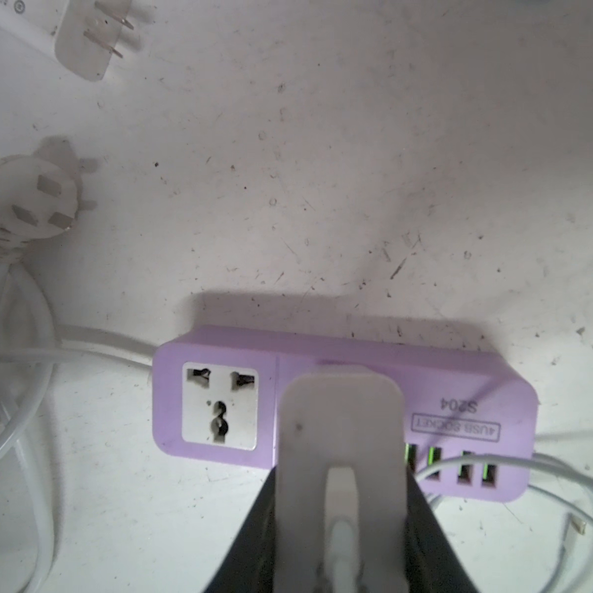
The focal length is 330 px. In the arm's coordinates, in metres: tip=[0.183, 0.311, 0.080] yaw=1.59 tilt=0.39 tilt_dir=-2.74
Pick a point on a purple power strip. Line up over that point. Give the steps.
Purple power strip: pixel (472, 404)
Going straight down, the gripper lands at: (358, 383)
Error right in the picture ≈ 0.047 m
Error up in the picture ≈ 0.004 m
Picture right, in the arm's axes = (cos(yaw), sin(yaw)) = (cos(1.59), sin(1.59)) = (-0.019, 1.000)
Picture up, in the arm's axes = (-sin(yaw), cos(yaw)) = (-1.000, -0.019)
Move = error right * picture right + error up * picture up = 0.047 * (-0.019, 1.000) + 0.004 * (-1.000, -0.019) = (-0.005, 0.047) m
Goal = tip + move = (0.183, 0.311) + (-0.005, 0.047) = (0.178, 0.358) m
Distance to move = sqrt((-0.005)^2 + 0.047^2) = 0.047 m
Lined up before moving (within 0.02 m)? 0.047 >= 0.02, so no
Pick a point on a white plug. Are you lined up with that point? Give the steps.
White plug: pixel (30, 192)
Going straight down, the gripper lands at: (358, 383)
Error right in the picture ≈ -0.148 m
Error up in the picture ≈ 0.086 m
Picture right, in the arm's axes = (cos(yaw), sin(yaw)) = (cos(1.59), sin(1.59)) = (-0.019, 1.000)
Picture up, in the arm's axes = (-sin(yaw), cos(yaw)) = (-1.000, -0.019)
Move = error right * picture right + error up * picture up = -0.148 * (-0.019, 1.000) + 0.086 * (-1.000, -0.019) = (-0.083, -0.150) m
Goal = tip + move = (0.183, 0.311) + (-0.083, -0.150) = (0.100, 0.161) m
Distance to move = sqrt((-0.083)^2 + (-0.150)^2) = 0.171 m
Lined up (within 0.02 m)? 0.171 >= 0.02, so no
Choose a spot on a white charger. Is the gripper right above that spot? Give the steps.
White charger: pixel (73, 29)
Going straight down, the gripper lands at: (358, 383)
Error right in the picture ≈ -0.120 m
Error up in the picture ≈ 0.149 m
Picture right, in the arm's axes = (cos(yaw), sin(yaw)) = (cos(1.59), sin(1.59)) = (-0.019, 1.000)
Picture up, in the arm's axes = (-sin(yaw), cos(yaw)) = (-1.000, -0.019)
Move = error right * picture right + error up * picture up = -0.120 * (-0.019, 1.000) + 0.149 * (-1.000, -0.019) = (-0.147, -0.123) m
Goal = tip + move = (0.183, 0.311) + (-0.147, -0.123) = (0.036, 0.188) m
Distance to move = sqrt((-0.147)^2 + (-0.123)^2) = 0.192 m
Lined up (within 0.02 m)? 0.192 >= 0.02, so no
